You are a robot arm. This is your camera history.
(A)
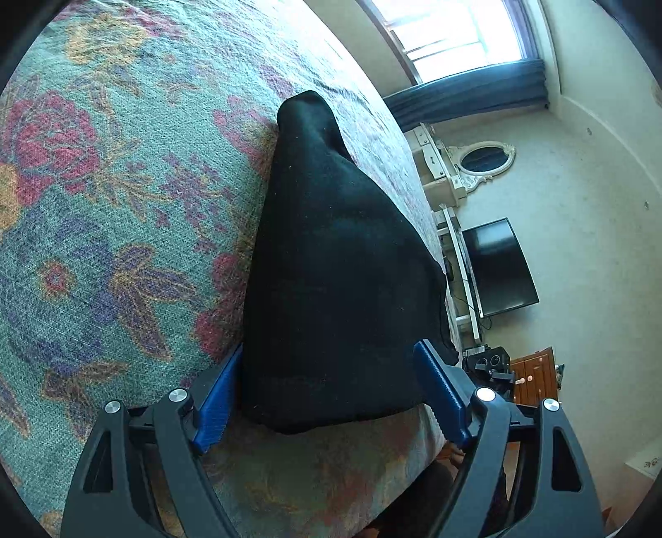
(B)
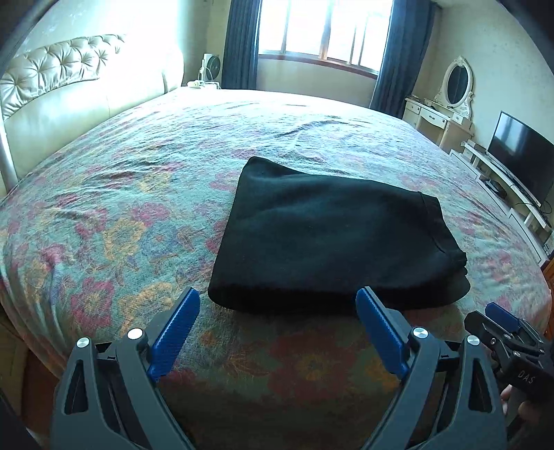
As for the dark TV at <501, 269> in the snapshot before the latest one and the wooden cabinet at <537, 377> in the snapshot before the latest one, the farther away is the dark TV.
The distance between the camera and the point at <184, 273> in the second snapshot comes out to 0.204 m.
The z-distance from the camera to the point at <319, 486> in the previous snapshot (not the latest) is 0.125 m.
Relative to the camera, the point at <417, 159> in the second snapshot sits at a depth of 0.604 m.
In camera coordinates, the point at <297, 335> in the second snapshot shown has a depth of 0.169 m.
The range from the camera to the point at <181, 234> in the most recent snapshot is 0.243 m.
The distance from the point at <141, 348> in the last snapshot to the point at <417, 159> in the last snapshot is 0.831 m.
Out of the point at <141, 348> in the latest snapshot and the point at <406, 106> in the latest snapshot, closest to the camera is the point at <141, 348> in the latest snapshot.
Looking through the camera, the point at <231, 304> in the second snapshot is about 0.166 m away.
